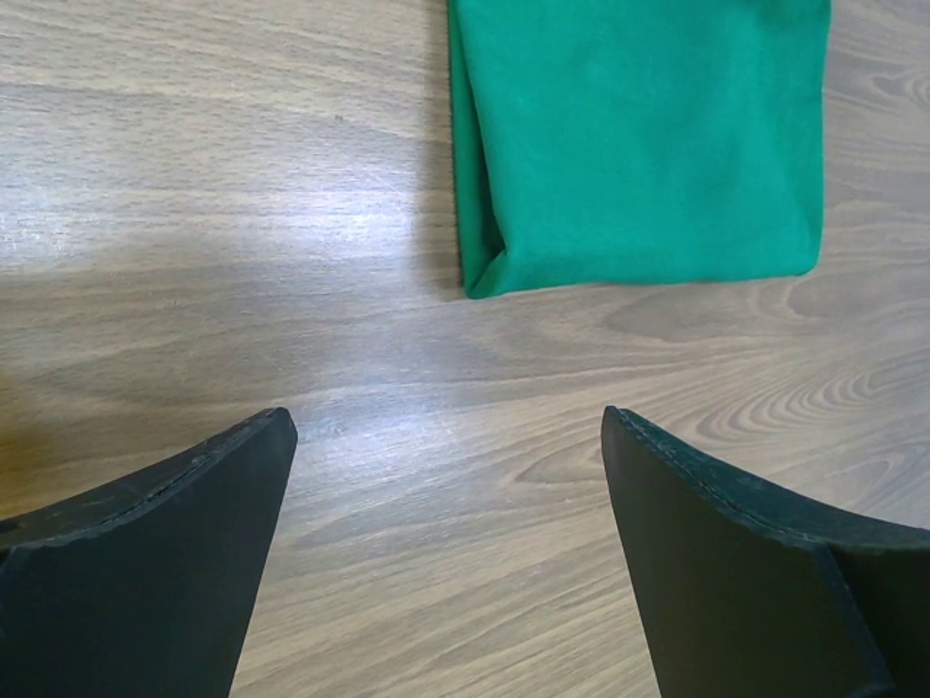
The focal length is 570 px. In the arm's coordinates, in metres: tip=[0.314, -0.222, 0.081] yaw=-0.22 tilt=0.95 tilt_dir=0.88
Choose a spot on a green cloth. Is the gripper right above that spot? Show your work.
Green cloth: pixel (637, 137)
Spot straight below the gripper: (354, 391)
Gap right in the image ≈ 0.132 m
Gap up in the image ≈ 0.107 m
Image right, in the arm's axes = (cos(yaw), sin(yaw)) = (cos(-0.22), sin(-0.22)) = (0.976, -0.218)
Image up, in the arm's axes = (-sin(yaw), cos(yaw)) = (0.218, 0.976)
Move = gap right * image right + gap up * image up = 0.132 * (0.976, -0.218) + 0.107 * (0.218, 0.976) = (0.152, 0.076) m
Goal = tip + move = (0.314, -0.222) + (0.152, 0.076) = (0.466, -0.146) m
Length of the move = sqrt(0.152^2 + 0.076^2) = 0.170 m
Lined up (within 0.02 m)? 0.170 >= 0.02, so no
